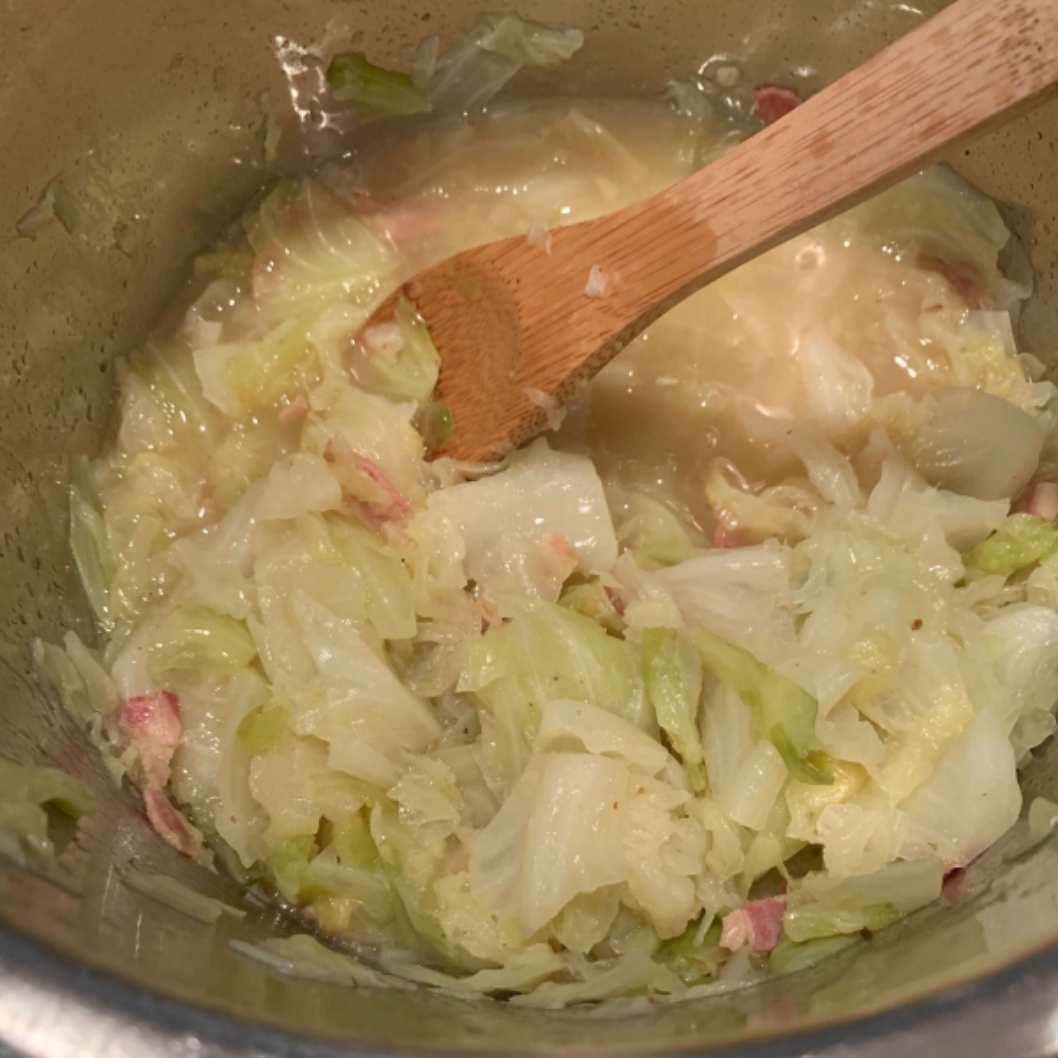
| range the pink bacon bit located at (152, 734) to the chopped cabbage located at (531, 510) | 97 millimetres |
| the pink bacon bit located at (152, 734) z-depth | 314 millimetres |
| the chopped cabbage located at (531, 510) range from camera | 337 millimetres |
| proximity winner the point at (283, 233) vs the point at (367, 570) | the point at (367, 570) |
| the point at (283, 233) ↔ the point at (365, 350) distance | 46 millimetres |
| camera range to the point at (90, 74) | 338 millimetres |
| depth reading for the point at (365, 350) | 364 millimetres |
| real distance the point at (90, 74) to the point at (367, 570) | 131 millimetres |
